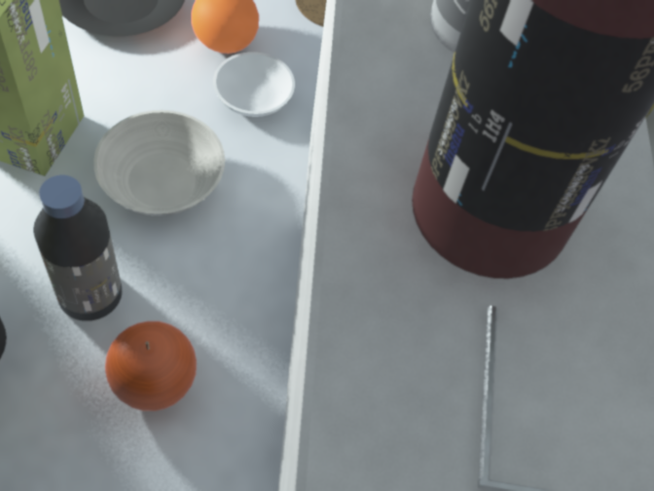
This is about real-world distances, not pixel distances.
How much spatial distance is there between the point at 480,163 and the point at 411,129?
0.338 feet

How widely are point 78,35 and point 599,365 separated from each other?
0.728 metres

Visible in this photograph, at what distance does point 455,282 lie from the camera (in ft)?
1.275

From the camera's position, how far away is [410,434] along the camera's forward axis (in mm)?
349

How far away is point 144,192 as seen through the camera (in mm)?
829

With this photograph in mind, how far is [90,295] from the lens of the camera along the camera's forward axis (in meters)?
0.723

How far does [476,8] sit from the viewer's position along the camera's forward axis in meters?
0.300

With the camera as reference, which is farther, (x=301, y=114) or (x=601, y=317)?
(x=301, y=114)

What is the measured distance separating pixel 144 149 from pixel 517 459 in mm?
589

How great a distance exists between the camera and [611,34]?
263 millimetres

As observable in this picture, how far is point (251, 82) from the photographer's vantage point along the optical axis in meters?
0.912

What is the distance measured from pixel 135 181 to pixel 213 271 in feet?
0.399

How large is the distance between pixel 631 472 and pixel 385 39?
0.812 feet

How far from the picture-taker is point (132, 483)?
69.0 centimetres

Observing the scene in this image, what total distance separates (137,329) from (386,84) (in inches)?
13.36

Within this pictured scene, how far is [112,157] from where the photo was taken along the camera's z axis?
2.715ft

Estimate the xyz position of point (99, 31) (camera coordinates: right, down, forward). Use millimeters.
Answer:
(-237, -223, 913)

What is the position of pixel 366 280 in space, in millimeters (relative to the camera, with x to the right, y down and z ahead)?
(17, 15, 385)

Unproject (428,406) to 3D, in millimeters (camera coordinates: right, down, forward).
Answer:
(42, 66, 356)
